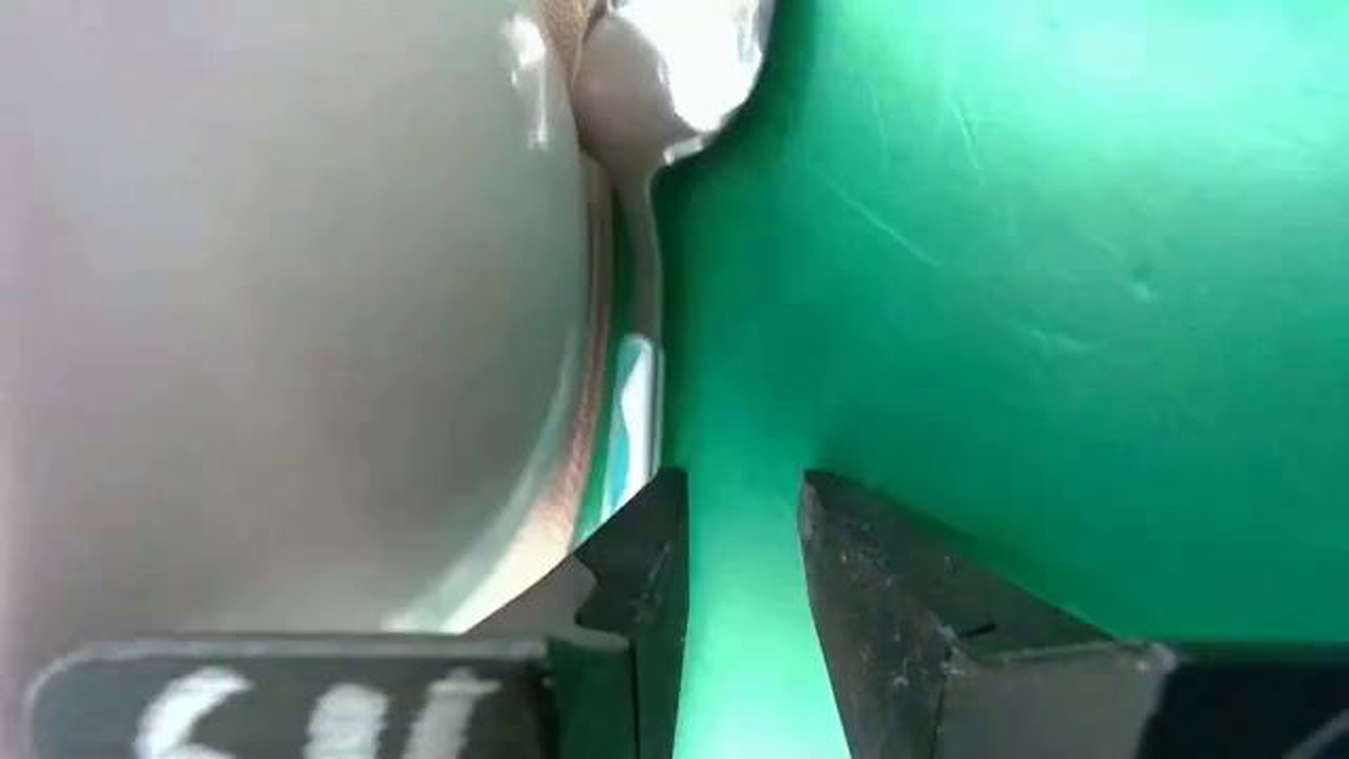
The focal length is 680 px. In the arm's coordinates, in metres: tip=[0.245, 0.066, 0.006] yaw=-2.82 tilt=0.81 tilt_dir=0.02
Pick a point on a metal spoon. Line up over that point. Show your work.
Metal spoon: at (643, 127)
Going straight down, the gripper lands at: (782, 488)
Offset right in the image ≈ -0.016 m
Offset up in the image ≈ 0.058 m
Image right, in the arm's axes = (cos(yaw), sin(yaw)) = (cos(-2.82), sin(-2.82)) = (-0.949, -0.316)
Image up, in the arm's axes = (-sin(yaw), cos(yaw)) = (0.316, -0.949)
Move = offset right × image right + offset up × image up = -0.016 × (-0.949, -0.316) + 0.058 × (0.316, -0.949) = (0.034, -0.050) m
New position = tip + move = (0.245, 0.066) + (0.034, -0.050) = (0.279, 0.016) m
Length of the move = √(0.034² + (-0.050)²) = 0.060 m
Already lined up (within 0.02 m)? 0.060 ≥ 0.02, so no
